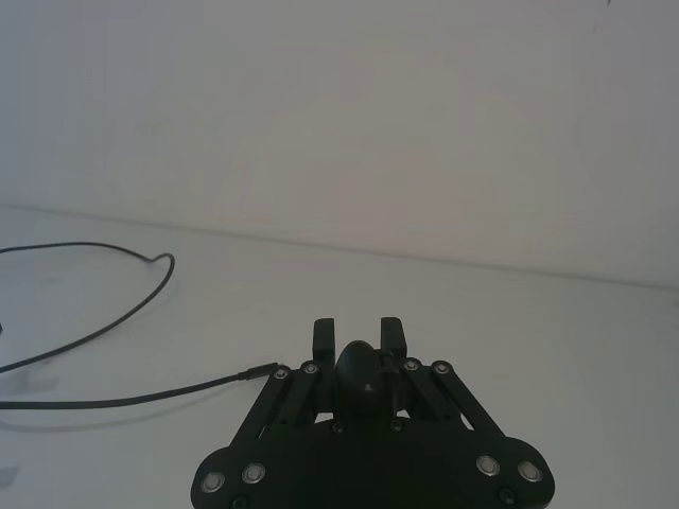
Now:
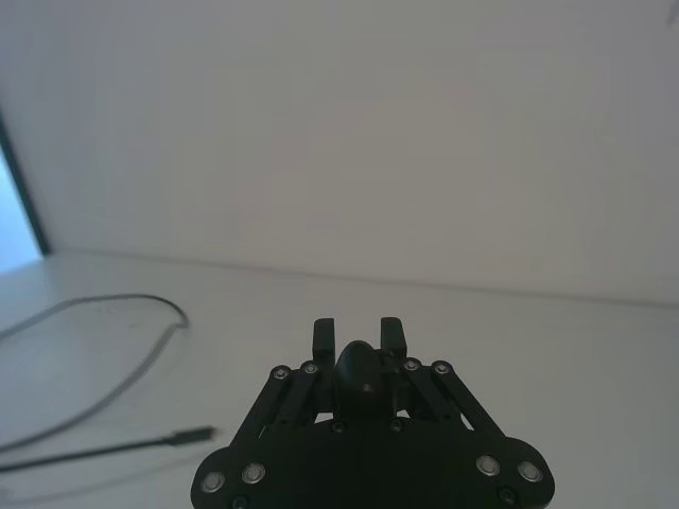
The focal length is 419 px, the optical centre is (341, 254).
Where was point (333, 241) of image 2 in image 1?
[276, 202]
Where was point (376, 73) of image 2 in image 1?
[327, 26]
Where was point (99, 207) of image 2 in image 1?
[15, 152]
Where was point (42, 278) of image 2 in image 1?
out of view
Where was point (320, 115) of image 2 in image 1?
[268, 66]
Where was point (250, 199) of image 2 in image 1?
[189, 153]
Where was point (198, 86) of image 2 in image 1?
[134, 22]
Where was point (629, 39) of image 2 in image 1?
[574, 15]
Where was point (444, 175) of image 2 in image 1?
[391, 139]
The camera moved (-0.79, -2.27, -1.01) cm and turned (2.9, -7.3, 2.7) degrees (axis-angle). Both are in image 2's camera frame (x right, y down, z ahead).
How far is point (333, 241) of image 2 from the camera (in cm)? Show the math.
In image 1: (276, 202)
Lens distortion: small
Without the rotation = (276, 202) rotated by (-2.9, 7.3, -2.7) degrees = (328, 226)
Disparity in y = 226 - 241 = -15 px
Pixels from centre = 226 - 254 = -28 px
Depth = (focal length * move down - pixels from centre * move ahead) / disparity = (419 * (-2.27) - (-28) * (-1.01)) / (-15) = (-951.13 - 28.28) / (-15) = -979.41 / (-15) = 65.3 cm
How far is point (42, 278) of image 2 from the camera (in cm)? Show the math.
In image 1: out of view, so can't triangulate
Estimated depth: about 69.1 cm
